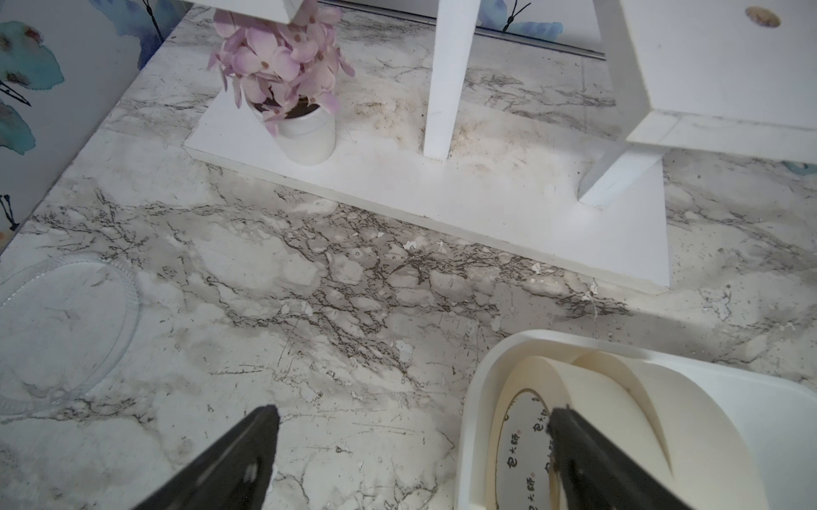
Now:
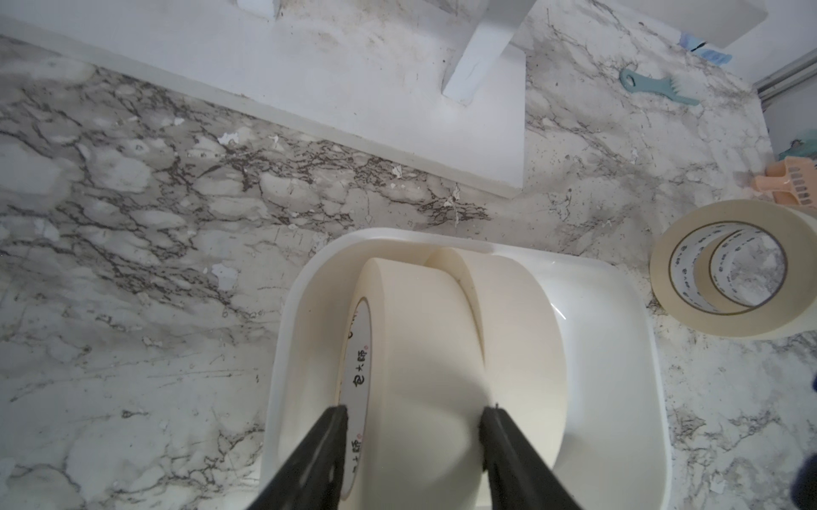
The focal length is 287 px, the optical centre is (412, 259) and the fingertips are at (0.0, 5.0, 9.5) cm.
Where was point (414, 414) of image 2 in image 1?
out of view
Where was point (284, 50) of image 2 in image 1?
[451, 181]
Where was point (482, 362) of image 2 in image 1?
[670, 474]
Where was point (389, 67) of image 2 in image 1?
[530, 183]
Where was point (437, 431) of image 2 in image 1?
out of view
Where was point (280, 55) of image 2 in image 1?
[449, 185]
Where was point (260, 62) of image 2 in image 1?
[435, 191]
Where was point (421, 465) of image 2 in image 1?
out of view
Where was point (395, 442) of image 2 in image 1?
out of view
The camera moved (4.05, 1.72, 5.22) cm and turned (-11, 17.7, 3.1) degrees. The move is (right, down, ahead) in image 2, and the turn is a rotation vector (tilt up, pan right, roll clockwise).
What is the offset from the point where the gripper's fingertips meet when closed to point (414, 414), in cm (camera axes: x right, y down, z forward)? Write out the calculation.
Same point in image 1: out of view, so can't triangulate
Depth by eye ≈ 7.9 cm
Right of the camera ≈ 0.1 cm
Down from the camera ≈ 4.0 cm
Offset = (right, down, depth) - fingertips = (0.1, 4.0, 7.9) - (0.0, 5.0, 9.5) = (0.1, -1.0, -1.6) cm
Would the fingertips close on that exact spot? maybe
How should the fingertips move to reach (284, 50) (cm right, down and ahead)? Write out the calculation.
Same point in image 1: (451, 181)
Lens distortion: small
Without the rotation = (451, 181) rotated by (11, -17.7, -3.1) degrees = (355, 117)
Parallax in x = 355 - 284 = 71 px
Pixels from centre = 355 - 412 = -57 px
Depth = (focal length · move right - pixels from centre · move ahead) / parallax = (287 · 4.05 - (-57) · 5.22) / 71 = (1162.35 - (-297.54)) / 71 = 1459.89 / 71 = 20.6 cm
Right of the camera ≈ -9.2 cm
Down from the camera ≈ -14.1 cm
Offset = (right, down, depth) - fingertips = (-9.2, -14.1, 20.6) - (0.0, 5.0, 9.5) = (-9.2, -19.1, 11.1) cm
Would the fingertips close on that exact spot? no
